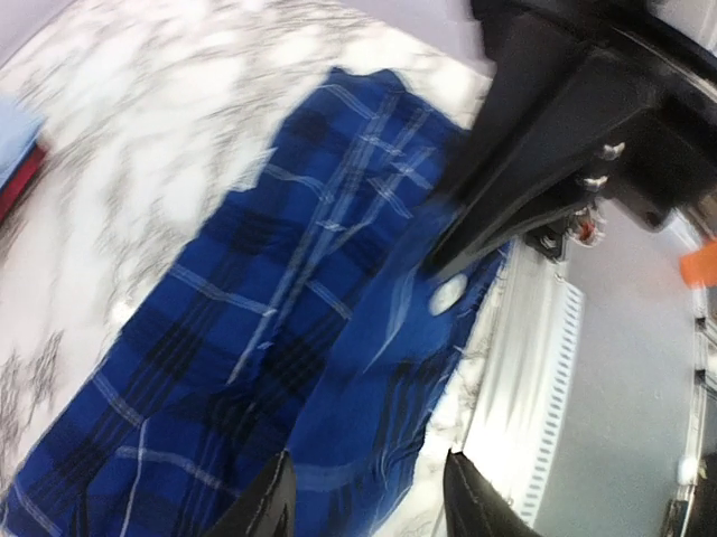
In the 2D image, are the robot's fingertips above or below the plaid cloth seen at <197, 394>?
In the 2D image, the robot's fingertips are below the plaid cloth seen at <197, 394>.
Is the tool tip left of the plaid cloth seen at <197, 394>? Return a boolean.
False
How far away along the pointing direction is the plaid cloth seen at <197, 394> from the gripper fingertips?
128 millimeters more.
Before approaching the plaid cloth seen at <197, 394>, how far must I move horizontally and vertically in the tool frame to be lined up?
Move the gripper 124 millimeters left and 96 millimeters down.
